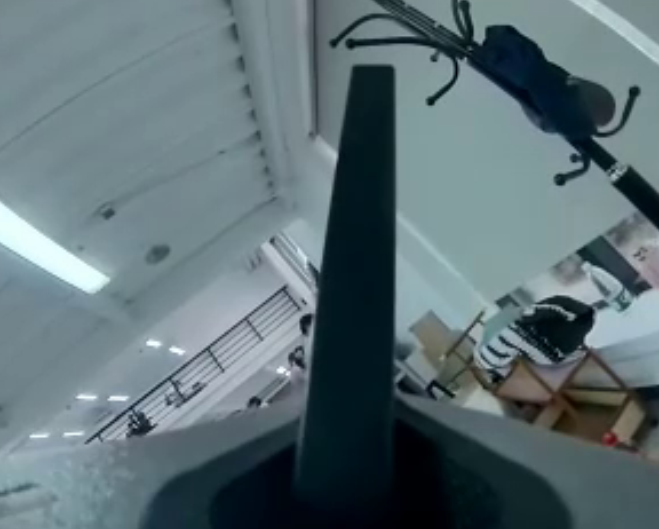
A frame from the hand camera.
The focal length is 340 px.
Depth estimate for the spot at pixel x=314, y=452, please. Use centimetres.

7.5 cm

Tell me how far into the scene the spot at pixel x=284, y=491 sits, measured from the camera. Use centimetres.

7.4 cm

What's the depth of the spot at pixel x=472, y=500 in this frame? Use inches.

2.5 in

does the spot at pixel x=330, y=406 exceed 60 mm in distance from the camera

yes

